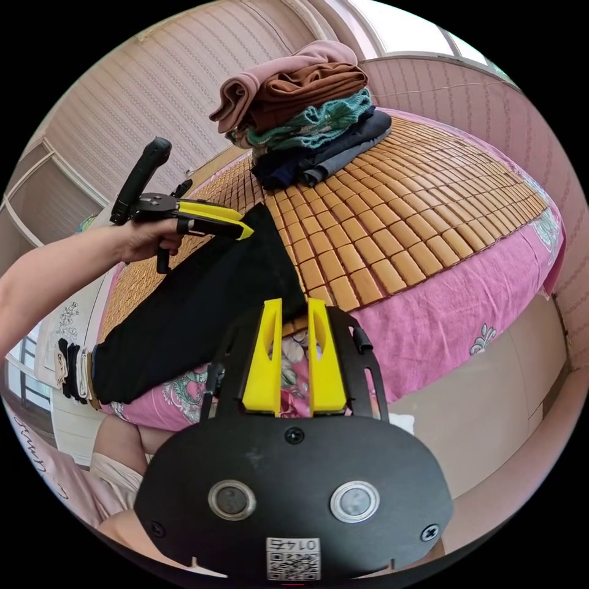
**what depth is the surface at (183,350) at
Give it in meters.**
0.219m.

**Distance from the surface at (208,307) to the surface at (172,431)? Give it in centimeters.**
29.2cm.

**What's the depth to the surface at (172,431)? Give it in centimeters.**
23.8cm.

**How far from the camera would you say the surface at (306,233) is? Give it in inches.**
9.0in.

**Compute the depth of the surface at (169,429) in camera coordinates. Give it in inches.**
9.4in.

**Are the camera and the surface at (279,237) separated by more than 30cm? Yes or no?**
No.

